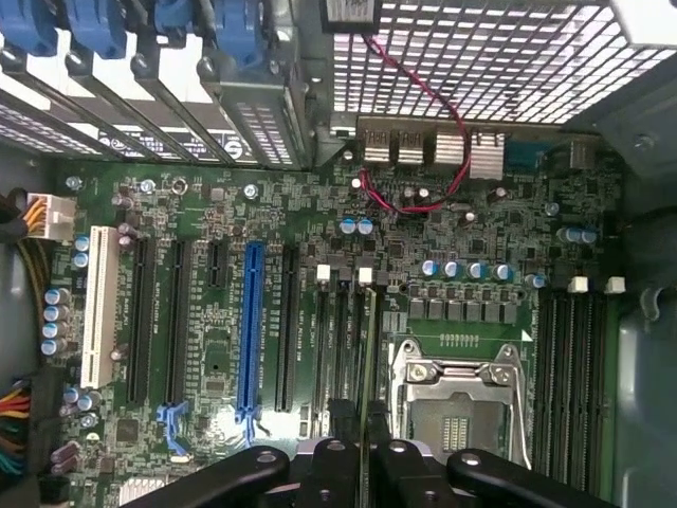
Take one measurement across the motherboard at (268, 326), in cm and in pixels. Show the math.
Actual span ≈ 31.4 cm
Opposite edges: (52, 331), (616, 318)
Span in the image = √((616 - 52)² + (331 - 318)²) = 564 px
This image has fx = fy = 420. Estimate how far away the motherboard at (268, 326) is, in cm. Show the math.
Depth = focal length × actual span / span in the image = 420 × 31.4 / 564 = 23.4 cm
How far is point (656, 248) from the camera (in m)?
0.21
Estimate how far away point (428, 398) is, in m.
0.23
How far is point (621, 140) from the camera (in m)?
0.18
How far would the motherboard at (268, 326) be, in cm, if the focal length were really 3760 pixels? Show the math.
Depth = focal length × actual span / span in the image = 3760 × 31.4 / 564 = 209.3 cm
